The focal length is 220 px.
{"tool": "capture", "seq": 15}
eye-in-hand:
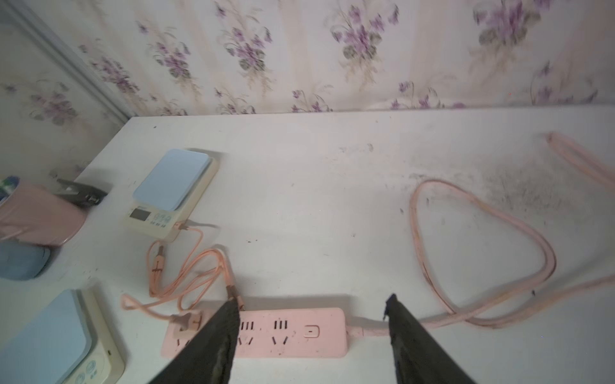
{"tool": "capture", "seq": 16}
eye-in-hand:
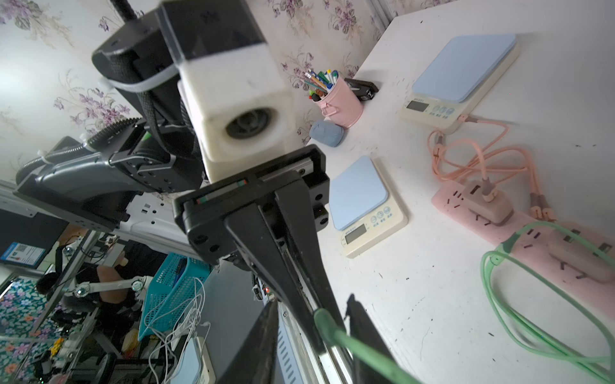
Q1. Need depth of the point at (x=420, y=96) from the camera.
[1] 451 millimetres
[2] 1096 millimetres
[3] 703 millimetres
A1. 1

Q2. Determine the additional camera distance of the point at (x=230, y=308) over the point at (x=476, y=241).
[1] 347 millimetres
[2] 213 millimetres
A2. 1

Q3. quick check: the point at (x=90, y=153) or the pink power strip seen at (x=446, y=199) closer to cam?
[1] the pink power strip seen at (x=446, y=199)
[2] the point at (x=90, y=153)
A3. 2

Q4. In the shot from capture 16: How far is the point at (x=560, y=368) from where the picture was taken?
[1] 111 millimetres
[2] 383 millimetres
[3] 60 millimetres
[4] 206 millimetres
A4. 4

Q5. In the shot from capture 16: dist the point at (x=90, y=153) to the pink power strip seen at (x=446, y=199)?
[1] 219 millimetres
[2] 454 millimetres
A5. 2

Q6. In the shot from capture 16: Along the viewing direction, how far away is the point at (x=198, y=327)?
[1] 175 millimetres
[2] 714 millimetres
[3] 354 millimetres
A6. 2

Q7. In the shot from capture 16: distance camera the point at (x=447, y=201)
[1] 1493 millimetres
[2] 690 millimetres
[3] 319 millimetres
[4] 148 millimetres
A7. 3

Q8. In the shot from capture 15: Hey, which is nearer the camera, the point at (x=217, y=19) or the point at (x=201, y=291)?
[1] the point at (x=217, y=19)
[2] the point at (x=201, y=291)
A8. 2

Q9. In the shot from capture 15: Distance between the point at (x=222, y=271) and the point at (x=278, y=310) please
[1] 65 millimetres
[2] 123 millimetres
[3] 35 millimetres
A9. 2

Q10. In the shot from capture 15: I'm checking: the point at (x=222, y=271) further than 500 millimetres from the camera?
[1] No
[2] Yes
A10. 1

